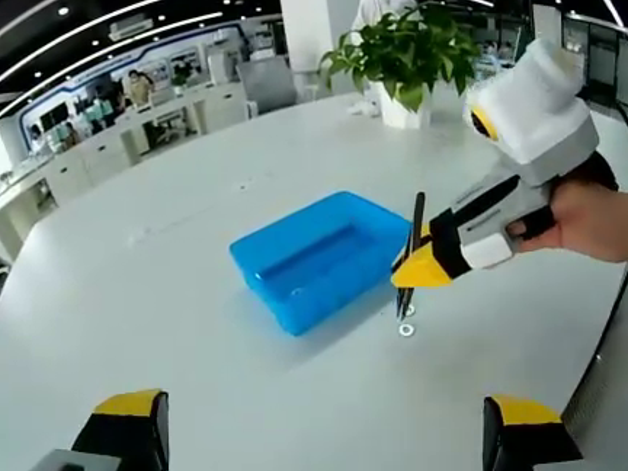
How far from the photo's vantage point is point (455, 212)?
0.219 metres

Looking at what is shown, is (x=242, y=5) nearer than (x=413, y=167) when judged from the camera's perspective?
No

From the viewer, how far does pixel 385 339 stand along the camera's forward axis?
0.269 m

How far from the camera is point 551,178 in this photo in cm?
14.1

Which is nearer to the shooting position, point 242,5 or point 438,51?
point 438,51

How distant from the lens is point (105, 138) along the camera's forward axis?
191.2 centimetres

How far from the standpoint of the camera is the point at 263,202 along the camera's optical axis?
0.521 meters

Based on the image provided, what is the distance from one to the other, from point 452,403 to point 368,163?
473mm

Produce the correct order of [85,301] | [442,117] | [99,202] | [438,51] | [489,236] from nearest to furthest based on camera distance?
[489,236] < [85,301] < [438,51] < [99,202] < [442,117]

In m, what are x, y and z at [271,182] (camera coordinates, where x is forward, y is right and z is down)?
(0.583, -0.082, -0.102)

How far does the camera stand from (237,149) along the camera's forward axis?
798 mm

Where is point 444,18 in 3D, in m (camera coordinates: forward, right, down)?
(0.546, 0.295, -0.516)

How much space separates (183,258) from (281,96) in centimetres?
229.2

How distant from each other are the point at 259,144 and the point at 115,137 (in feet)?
6.022

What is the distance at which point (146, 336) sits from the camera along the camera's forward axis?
313 mm

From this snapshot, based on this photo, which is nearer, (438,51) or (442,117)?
(438,51)

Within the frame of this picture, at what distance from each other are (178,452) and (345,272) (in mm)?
229

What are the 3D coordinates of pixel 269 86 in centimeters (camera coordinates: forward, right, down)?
(231.2, -37.3, -122.2)

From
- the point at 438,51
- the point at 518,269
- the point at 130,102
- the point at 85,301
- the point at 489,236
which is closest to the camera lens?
the point at 489,236

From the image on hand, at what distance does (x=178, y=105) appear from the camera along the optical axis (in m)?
2.314

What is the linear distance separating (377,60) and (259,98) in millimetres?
1903

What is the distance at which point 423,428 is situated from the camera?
0.635 ft

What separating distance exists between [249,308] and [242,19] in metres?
5.117
